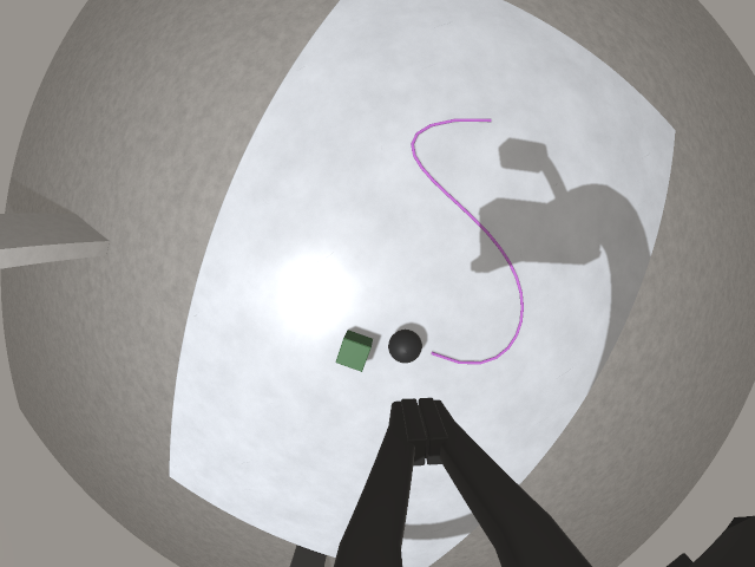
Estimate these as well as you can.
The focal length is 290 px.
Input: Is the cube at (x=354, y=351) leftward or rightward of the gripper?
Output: Left
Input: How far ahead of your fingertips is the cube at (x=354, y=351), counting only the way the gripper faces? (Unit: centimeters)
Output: 19.9 cm
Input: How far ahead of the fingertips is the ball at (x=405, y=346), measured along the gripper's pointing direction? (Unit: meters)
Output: 0.190 m
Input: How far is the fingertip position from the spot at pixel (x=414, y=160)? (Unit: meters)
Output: 0.287 m
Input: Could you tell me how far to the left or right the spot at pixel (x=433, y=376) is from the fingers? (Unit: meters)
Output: Right by 0.056 m
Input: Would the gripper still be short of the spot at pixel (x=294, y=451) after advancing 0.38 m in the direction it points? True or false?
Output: False
